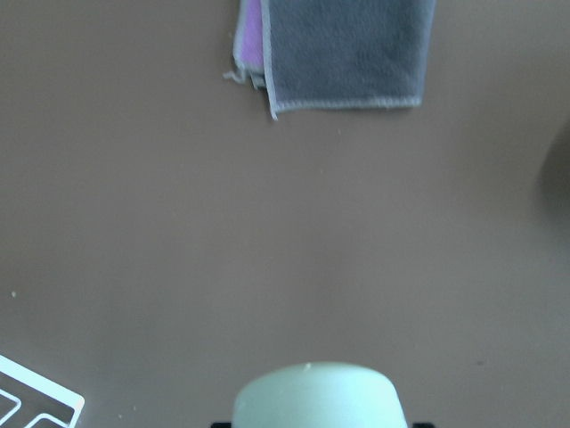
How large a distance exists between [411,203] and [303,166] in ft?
0.28

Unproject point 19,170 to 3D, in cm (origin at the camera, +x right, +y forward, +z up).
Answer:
(-21.6, 33.3, 3.4)

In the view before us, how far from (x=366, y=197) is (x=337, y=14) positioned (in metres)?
0.13

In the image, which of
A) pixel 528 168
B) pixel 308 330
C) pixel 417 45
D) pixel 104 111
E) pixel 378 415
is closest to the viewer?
pixel 378 415

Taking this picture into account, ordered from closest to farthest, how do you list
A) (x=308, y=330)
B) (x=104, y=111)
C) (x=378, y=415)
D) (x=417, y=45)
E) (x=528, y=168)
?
1. (x=378, y=415)
2. (x=417, y=45)
3. (x=528, y=168)
4. (x=104, y=111)
5. (x=308, y=330)

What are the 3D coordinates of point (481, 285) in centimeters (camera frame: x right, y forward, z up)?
(15.1, 31.9, -5.7)

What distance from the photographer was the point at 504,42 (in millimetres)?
271

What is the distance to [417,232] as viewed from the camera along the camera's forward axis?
0.31 m

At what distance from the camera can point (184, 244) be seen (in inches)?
13.22

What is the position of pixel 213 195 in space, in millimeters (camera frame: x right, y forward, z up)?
(-57, 322, 13)

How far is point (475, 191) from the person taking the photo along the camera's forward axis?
0.985 ft

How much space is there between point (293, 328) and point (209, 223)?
113 millimetres

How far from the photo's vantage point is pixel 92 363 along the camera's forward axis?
0.38m

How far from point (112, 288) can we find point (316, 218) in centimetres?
18.7

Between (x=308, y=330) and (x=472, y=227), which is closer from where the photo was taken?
(x=472, y=227)

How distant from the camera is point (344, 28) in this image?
271 millimetres

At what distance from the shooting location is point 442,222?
0.31 metres

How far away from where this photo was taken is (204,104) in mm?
303

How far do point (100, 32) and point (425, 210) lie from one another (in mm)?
270

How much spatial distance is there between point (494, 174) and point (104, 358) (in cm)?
36.2

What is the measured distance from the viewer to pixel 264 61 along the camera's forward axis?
282mm

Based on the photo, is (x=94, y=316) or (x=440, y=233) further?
(x=94, y=316)

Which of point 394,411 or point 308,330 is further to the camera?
point 308,330
